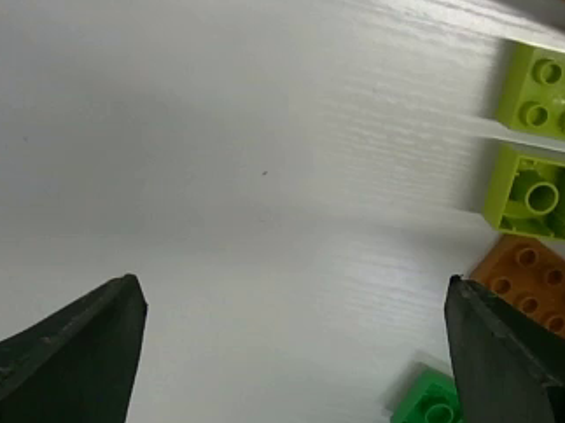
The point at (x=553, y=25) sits 25.5 cm from the camera.
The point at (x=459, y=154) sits 27.2 cm from the camera.
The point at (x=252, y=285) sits 28.8 cm from the camera.
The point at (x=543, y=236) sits 26.4 cm from the camera.
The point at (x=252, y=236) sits 28.1 cm from the camera.
